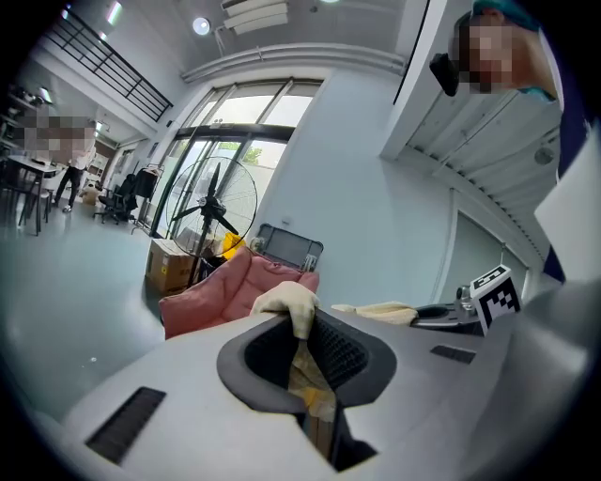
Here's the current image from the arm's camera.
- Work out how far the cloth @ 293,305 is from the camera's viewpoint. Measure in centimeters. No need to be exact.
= 9
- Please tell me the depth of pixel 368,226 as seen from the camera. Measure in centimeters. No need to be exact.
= 148
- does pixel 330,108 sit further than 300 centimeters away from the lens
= no
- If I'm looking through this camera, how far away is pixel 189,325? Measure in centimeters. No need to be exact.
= 51
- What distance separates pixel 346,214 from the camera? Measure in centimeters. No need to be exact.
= 152
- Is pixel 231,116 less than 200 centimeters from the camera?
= no
